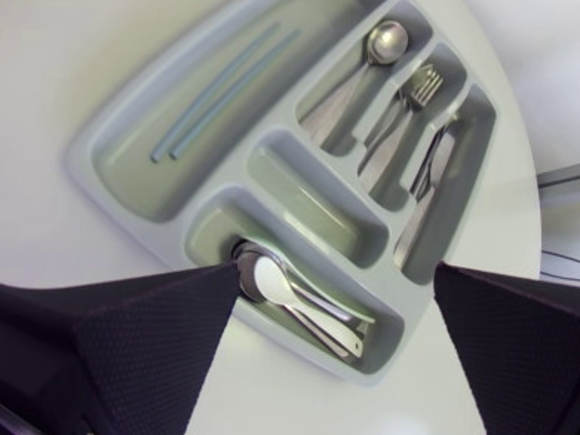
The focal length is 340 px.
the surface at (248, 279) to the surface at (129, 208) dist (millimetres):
95
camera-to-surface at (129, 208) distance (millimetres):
199
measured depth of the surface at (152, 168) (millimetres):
226
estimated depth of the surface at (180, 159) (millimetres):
236
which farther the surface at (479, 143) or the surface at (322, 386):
surface at (479, 143)
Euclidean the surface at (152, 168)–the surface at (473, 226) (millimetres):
364
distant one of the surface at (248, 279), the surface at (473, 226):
surface at (473, 226)
